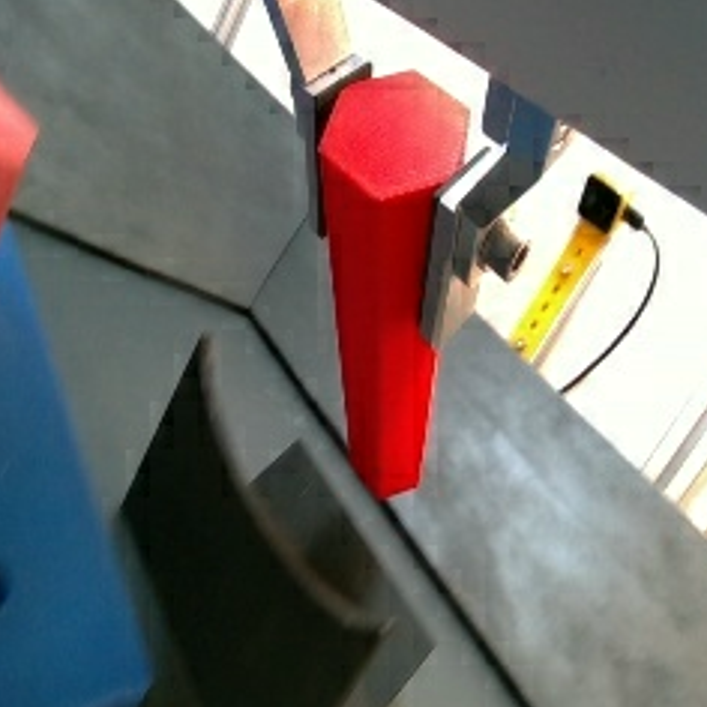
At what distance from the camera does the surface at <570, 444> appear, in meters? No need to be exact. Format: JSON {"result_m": 0.43}
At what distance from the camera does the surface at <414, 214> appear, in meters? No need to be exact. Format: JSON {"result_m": 0.12}
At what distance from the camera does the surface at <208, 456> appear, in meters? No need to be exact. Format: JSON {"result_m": 0.19}
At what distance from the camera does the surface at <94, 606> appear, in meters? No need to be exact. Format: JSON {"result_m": 0.12}
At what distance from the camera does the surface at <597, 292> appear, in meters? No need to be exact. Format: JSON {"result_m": 0.55}
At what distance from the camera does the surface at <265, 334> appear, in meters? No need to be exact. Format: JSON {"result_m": 0.49}
